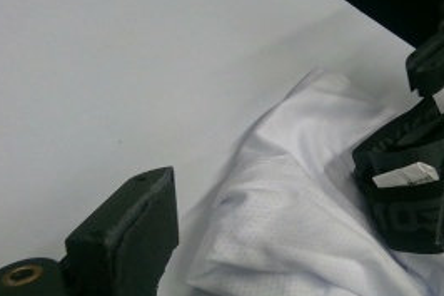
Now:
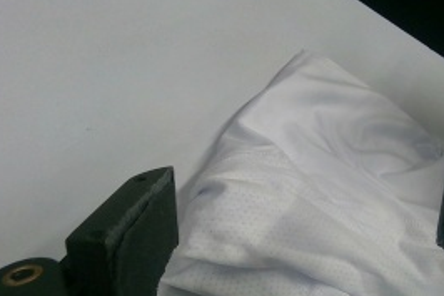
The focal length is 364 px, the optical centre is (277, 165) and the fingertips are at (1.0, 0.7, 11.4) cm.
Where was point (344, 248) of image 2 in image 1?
[356, 252]
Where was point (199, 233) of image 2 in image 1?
[223, 238]
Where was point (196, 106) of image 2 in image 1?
[216, 118]
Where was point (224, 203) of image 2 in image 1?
[245, 210]
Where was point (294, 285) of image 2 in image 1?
[311, 289]
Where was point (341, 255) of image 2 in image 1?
[353, 259]
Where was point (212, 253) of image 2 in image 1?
[235, 257]
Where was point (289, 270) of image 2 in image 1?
[306, 273]
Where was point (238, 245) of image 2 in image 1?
[259, 249]
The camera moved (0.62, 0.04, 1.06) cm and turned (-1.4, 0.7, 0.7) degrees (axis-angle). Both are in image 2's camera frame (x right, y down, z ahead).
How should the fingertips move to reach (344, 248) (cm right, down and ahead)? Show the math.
Match in image 1: (356, 252)
Lens distortion: small
Without the rotation = (356, 252) rotated by (1.4, -0.7, -0.7) degrees = (352, 242)
Disparity in x = 352 - 344 = 8 px, too small to triangulate
Estimated depth ≈ 15.5 cm
Right of the camera = (x - centre x) × depth / focal length = (344 - 277) × 15.5 / 364 = 2.9 cm
Down from the camera = (y - centre y) × depth / focal length = (248 - 165) × 15.5 / 364 = 3.5 cm
Offset = (right, down, depth) - fingertips = (2.9, 3.5, 15.5) - (1.0, 0.7, 11.4) = (1.9, 2.8, 4.1) cm
Would the fingertips close on that exact spot? no
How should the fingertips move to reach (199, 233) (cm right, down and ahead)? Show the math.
Match in image 1: (223, 238)
Lens distortion: small
Without the rotation = (223, 238) rotated by (1.4, -0.7, -0.7) degrees = (220, 230)
Disparity in x = 220 - 199 = 21 px
Pixels from centre = 220 - 277 = -57 px
Depth = (focal length × move right - pixels from centre × move ahead) / disparity = (364 × 0.62 - (-57) × 1.06) / 21 = (225.68 - (-60.42)) / 21 = 286.1 / 21 = 13.6 cm
Right of the camera = (x - centre x) × depth / focal length = (199 - 277) × 13.6 / 364 = -2.9 cm
Down from the camera = (y - centre y) × depth / focal length = (233 - 165) × 13.6 / 364 = 2.5 cm
Offset = (right, down, depth) - fingertips = (-2.9, 2.5, 13.6) - (1.0, 0.7, 11.4) = (-3.9, 1.8, 2.2) cm
Would the fingertips close on that exact spot? no
